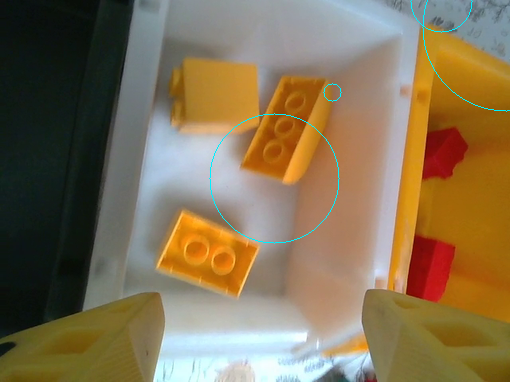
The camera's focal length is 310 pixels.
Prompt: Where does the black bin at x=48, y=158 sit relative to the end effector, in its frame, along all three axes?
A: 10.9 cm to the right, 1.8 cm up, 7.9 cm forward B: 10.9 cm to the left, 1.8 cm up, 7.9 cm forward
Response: B

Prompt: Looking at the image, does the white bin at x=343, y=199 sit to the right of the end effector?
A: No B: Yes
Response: B

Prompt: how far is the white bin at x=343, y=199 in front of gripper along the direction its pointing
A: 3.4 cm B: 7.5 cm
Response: B

